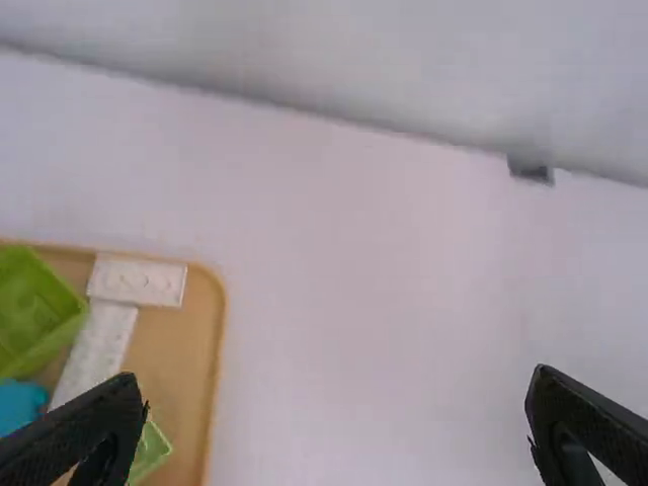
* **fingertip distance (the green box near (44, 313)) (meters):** 0.249
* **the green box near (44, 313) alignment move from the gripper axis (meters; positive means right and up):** (-0.189, -0.079)
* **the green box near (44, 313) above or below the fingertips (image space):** above
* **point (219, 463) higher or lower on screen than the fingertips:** lower
